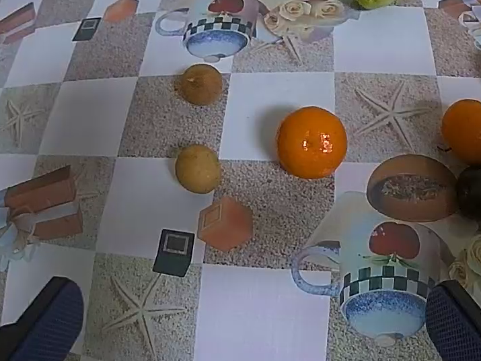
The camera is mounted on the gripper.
[request] To line the small tan round fruit at [196, 163] up vertically with the orange at [312, 142] in the picture, must the small tan round fruit at [196, 163] slide to the right?
[reply] yes
[request] To stack the orange at [312, 142] on top of the small tan round fruit at [196, 163], which way across the picture must the orange at [312, 142] be moved, left or right?
[reply] left
